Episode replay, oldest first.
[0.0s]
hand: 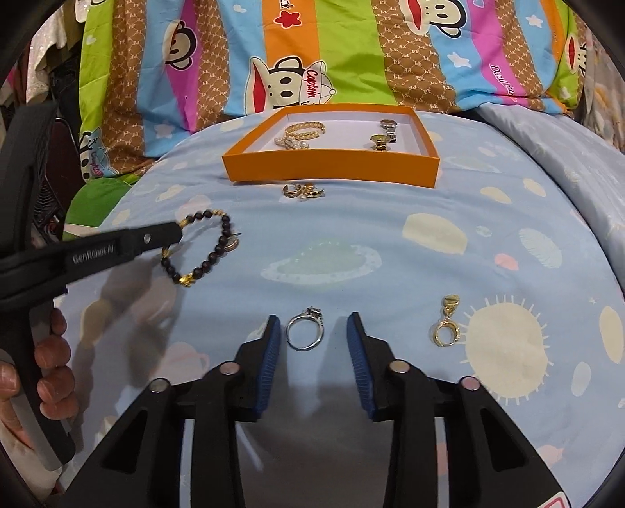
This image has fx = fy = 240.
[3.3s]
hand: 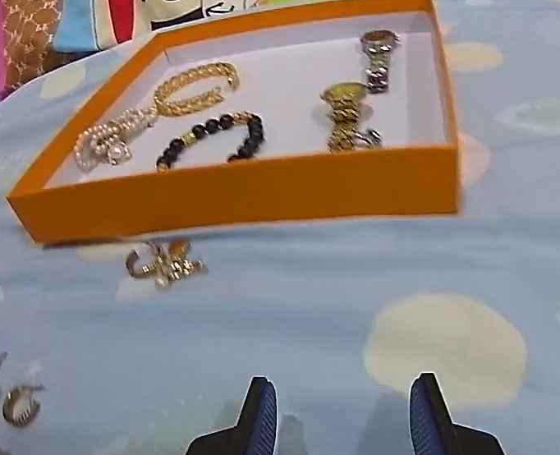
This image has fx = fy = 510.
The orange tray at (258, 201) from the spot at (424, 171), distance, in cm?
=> 6 centimeters
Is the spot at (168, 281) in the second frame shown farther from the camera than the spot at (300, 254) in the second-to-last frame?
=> yes
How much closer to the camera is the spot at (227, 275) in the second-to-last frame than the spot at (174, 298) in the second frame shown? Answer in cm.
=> 3 centimeters
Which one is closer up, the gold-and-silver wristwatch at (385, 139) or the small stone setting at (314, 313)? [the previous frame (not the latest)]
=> the small stone setting
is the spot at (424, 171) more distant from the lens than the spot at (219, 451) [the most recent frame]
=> yes
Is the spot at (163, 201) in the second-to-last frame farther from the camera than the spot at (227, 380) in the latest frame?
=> yes
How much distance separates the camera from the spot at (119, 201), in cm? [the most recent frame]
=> 21 centimeters
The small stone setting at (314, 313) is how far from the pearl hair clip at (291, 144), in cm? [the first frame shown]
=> 22 centimeters
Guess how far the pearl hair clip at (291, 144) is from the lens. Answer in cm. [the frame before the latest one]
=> 27 centimeters
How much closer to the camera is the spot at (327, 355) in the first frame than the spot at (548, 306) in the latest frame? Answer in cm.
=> 3 centimeters
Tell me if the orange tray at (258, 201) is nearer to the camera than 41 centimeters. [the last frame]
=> yes
